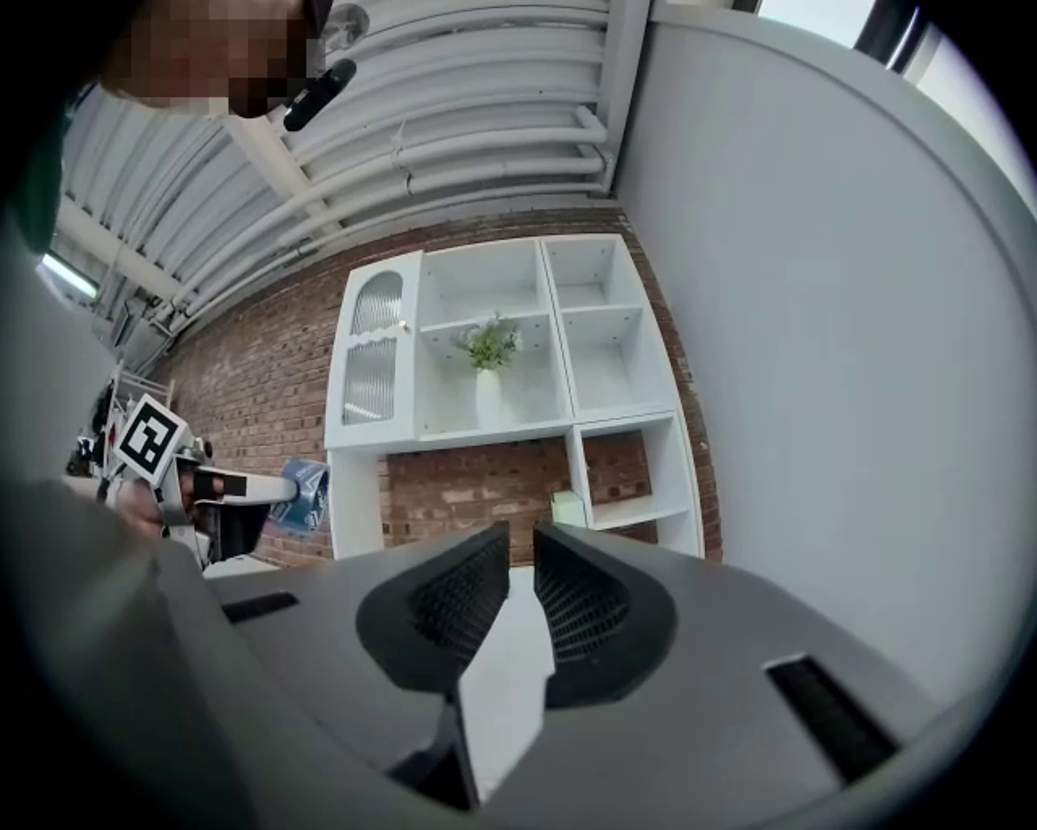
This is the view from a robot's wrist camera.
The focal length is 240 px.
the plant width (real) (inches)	6
